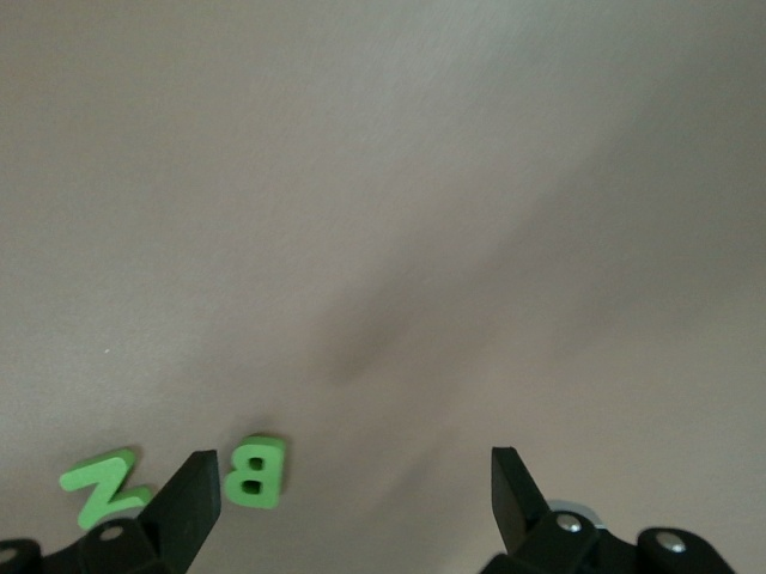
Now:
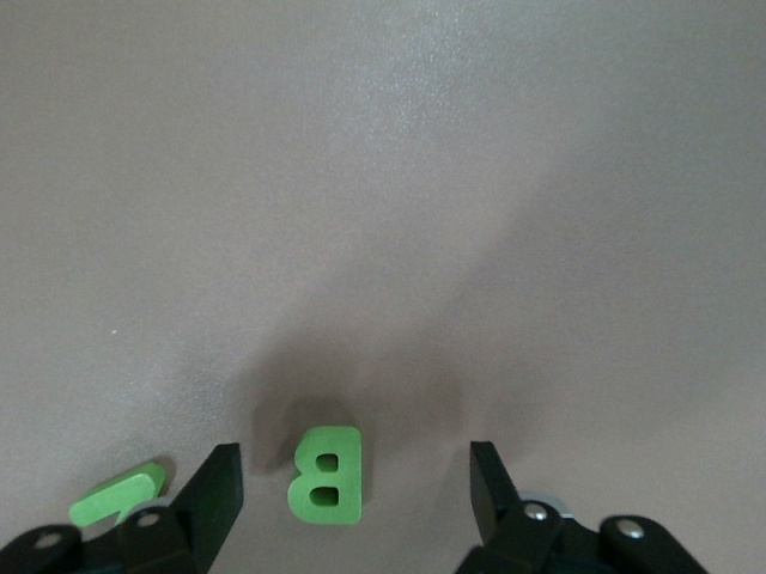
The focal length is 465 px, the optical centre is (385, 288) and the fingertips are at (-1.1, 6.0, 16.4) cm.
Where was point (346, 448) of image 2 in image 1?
[271, 454]
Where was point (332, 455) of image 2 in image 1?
[260, 458]
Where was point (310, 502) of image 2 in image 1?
[240, 490]
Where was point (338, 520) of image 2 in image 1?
[259, 505]
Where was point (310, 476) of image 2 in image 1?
[242, 472]
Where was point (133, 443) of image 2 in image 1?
[113, 432]
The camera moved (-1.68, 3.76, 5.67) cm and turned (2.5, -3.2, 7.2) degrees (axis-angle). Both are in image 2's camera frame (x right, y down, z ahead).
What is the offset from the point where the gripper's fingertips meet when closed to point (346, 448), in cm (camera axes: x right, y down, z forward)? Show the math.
In image 1: (271, 454)
Lens distortion: small
With the camera's turn undone = (271, 454) rotated by (-2.5, 3.2, -7.2) degrees = (319, 487)
Disparity in y = 487 - 448 = 39 px
Pixels from centre = 487 - 288 = 199 px
Depth = (focal length × move down - pixels from centre × move ahead) / disparity = (465 × 3.76 - 199 × 5.67) / 39 = (1748.4 - 1128.33) / 39 = 620.07 / 39 = 15.9 cm
Right of the camera = (x - centre x) × depth / focal length = (346 - 385) × 15.9 / 465 = -1.3 cm
Down from the camera = (y - centre y) × depth / focal length = (448 - 288) × 15.9 / 465 = 5.5 cm
From the fingertips = (right, down, depth) - fingertips = (-1.3, 5.5, 15.9) - (-1.1, 6.0, 16.4) = (-0.2, -0.5, -0.5) cm
Between the fingers? yes
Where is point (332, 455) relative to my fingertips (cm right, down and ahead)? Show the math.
In image 1: (260, 458)
Lens distortion: small
With the camera's turn undone = (260, 458) rotated by (-2.5, 3.2, -7.2) degrees = (309, 492)
Disparity in y = 492 - 455 = 37 px
Pixels from centre = 492 - 288 = 204 px
Depth = (focal length × move down - pixels from centre × move ahead) / disparity = (465 × 3.76 - 204 × 5.67) / 37 = (1748.4 - 1156.68) / 37 = 591.72 / 37 = 16.0 cm
Right of the camera = (x - centre x) × depth / focal length = (332 - 385) × 16.0 / 465 = -1.8 cm
Down from the camera = (y - centre y) × depth / focal length = (455 - 288) × 16.0 / 465 = 5.7 cm
From the fingertips = (right, down, depth) - fingertips = (-1.8, 5.7, 16.0) - (-1.1, 6.0, 16.4) = (-0.7, -0.3, -0.4) cm
Between the fingers? yes
